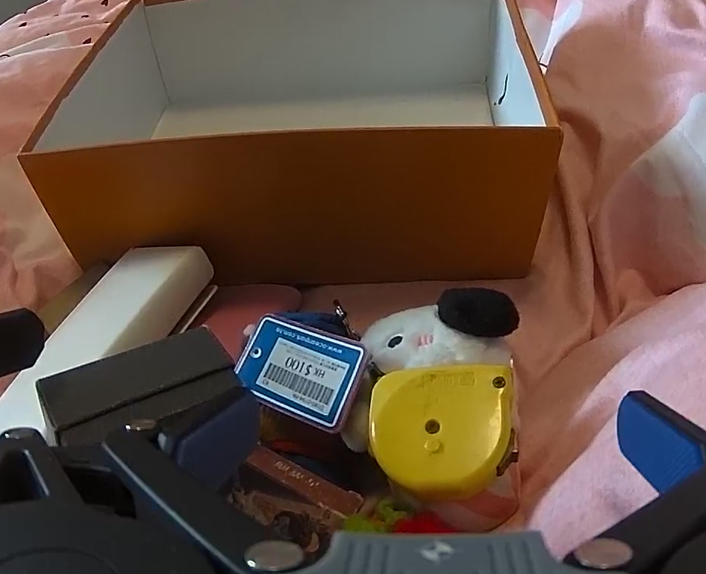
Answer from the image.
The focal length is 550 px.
point 164,375-to-point 51,254 depth gap: 165 millimetres
distance from camera to point 354,421: 232 millimetres
measured distance point 563,278 to point 51,254: 346 millimetres
lens-to-point 494,169 distance: 266 millimetres
range to point 0,333: 144 millimetres
point 563,278 depth from viewpoint: 320 millimetres
